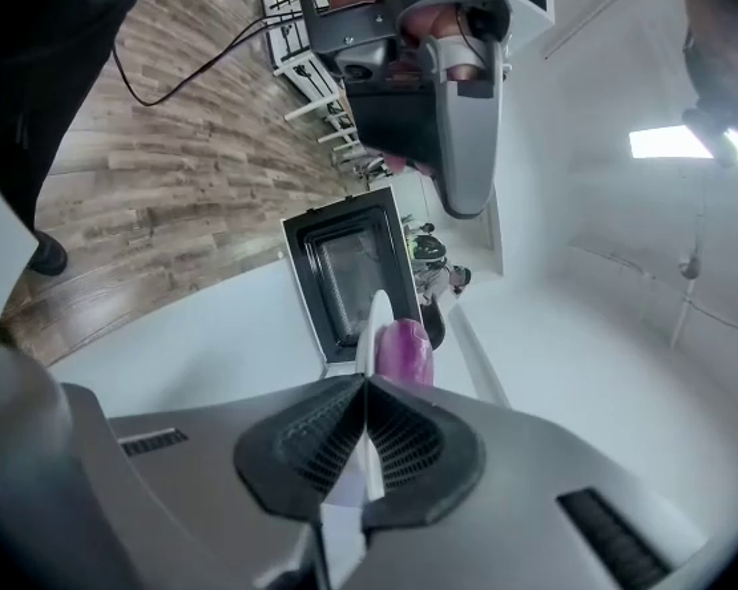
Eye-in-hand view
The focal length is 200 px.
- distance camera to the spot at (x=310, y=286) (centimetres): 43.5
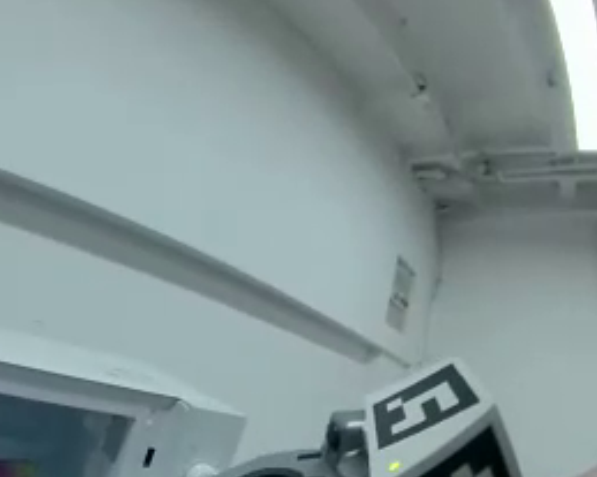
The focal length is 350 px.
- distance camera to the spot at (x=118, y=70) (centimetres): 132.7
